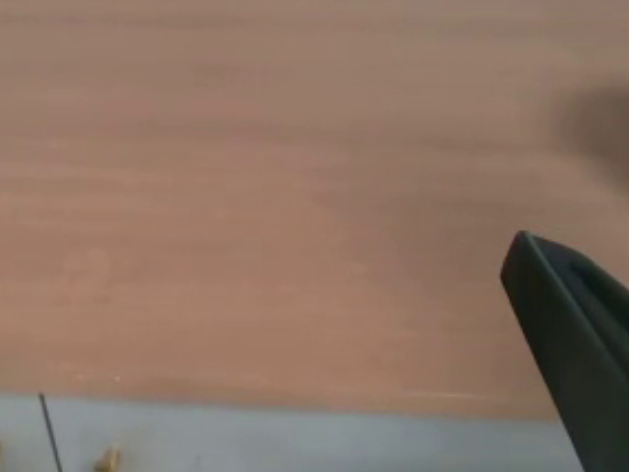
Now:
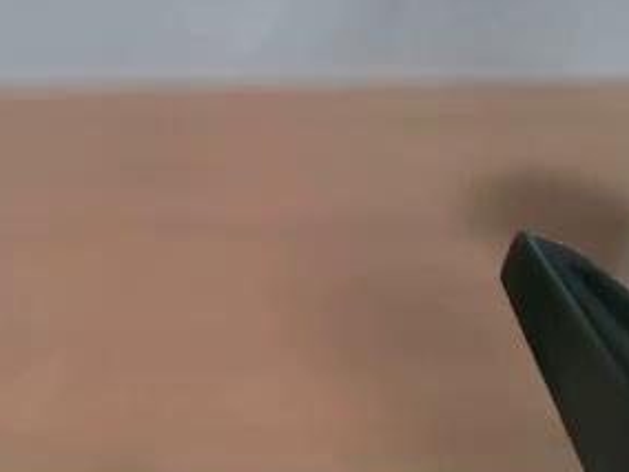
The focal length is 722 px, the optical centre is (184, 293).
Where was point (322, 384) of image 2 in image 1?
[379, 301]
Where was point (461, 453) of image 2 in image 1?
[529, 382]
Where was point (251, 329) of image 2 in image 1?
[305, 239]
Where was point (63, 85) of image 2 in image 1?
out of view
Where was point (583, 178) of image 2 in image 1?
out of view
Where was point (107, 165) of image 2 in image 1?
[158, 62]
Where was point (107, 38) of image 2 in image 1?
out of view
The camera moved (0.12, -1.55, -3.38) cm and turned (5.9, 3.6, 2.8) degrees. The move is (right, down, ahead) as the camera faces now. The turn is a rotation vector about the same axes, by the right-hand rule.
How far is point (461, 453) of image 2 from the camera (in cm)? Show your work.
Same point in image 1: (529, 382)
Lens distortion: small
Without the rotation = (529, 382) rotated by (-5.9, -3.6, -2.8) degrees = (486, 439)
Shift in x = 486 - 461 = 25 px
Pixels from centre = 486 - 184 = 302 px
Depth = (focal length · move right - pixels from centre · move ahead) / shift = (722 · 0.12 - 302 · (-3.38)) / 25 = (86.64 - (-1020.76)) / 25 = 1107.4 / 25 = 44.3 cm
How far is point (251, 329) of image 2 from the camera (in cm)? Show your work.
Same point in image 1: (305, 239)
Lens distortion: small
Without the rotation = (305, 239) rotated by (-5.9, -3.6, -2.8) degrees = (258, 309)
Shift in y = 309 - 329 = -20 px
Pixels from centre = 309 - 293 = 16 px
Depth = (focal length · move down - pixels from centre · move ahead) / shift = (722 · (-1.55) - 16 · (-3.38)) / (-20) = (-1119.1 - (-54.08)) / (-20) = -1065.02 / (-20) = 53.3 cm
